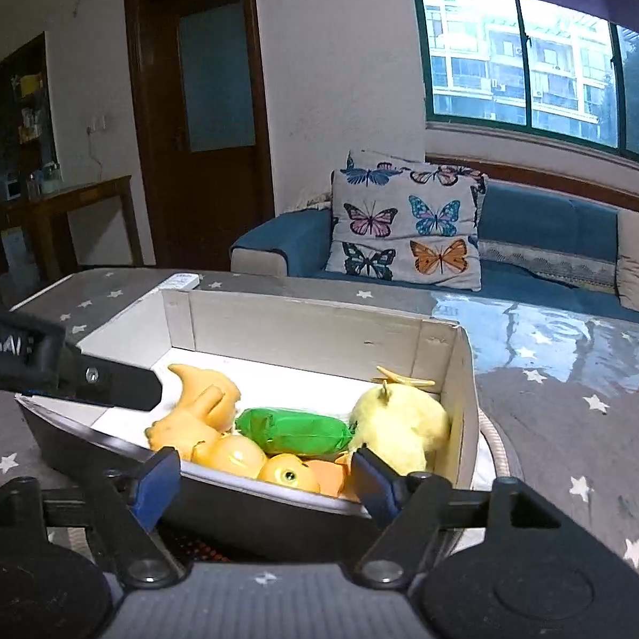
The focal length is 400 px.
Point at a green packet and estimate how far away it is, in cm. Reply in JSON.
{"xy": [278, 431], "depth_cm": 21.2}
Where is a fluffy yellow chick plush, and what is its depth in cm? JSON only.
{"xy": [400, 421], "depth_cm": 22.3}
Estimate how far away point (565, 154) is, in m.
1.588
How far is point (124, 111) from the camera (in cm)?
200.1
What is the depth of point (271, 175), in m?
1.941
